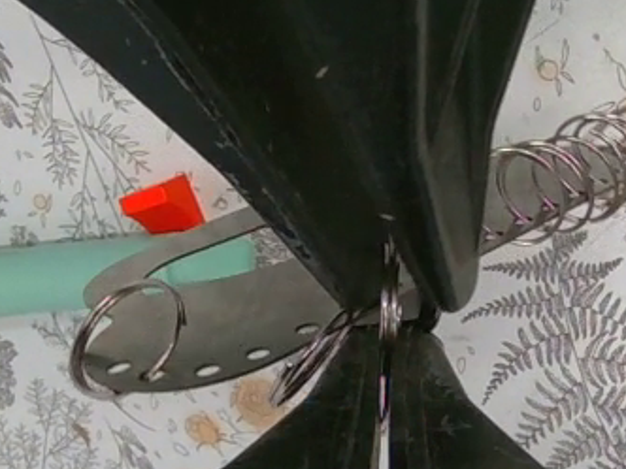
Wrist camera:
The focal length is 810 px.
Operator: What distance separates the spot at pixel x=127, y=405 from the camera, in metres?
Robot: 0.455 metres
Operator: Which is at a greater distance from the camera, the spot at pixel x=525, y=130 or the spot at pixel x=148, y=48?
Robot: the spot at pixel x=525, y=130
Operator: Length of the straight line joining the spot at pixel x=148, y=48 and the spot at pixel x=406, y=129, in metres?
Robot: 0.032 metres
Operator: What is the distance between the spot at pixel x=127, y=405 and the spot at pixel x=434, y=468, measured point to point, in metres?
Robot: 0.396 metres
